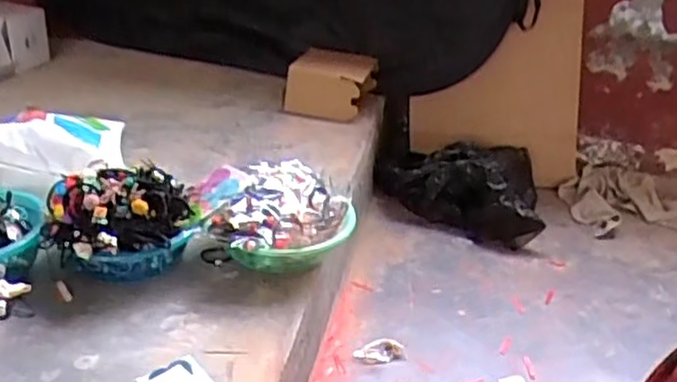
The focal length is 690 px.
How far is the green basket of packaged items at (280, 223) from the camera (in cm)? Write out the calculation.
Opposite edges: (204, 222), (357, 221)
True size: about 24.5 cm
Apparent size = sqrt((357 - 204)^2 + (222 - 221)^2) = 153 px
Depth = focal length * true size / apparent size = 690 * 24.5 / 153 = 110.5 cm
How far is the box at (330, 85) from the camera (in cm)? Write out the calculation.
Opposite edges: (287, 73), (375, 87)
True size: about 23.0 cm
Apparent size = sqrt((375 - 287)^2 + (87 - 73)^2) = 89 px
Depth = focal length * true size / apparent size = 690 * 23.0 / 89 = 178.3 cm
